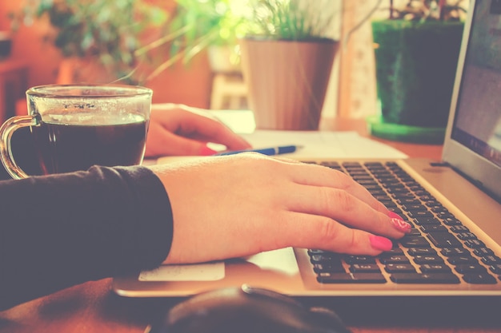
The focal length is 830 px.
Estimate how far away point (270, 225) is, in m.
0.596
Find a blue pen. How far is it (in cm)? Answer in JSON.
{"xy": [264, 150], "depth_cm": 90.3}
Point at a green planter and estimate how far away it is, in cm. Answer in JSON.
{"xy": [416, 70], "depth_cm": 102.6}
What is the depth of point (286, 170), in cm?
63.1
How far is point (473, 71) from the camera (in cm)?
83.1
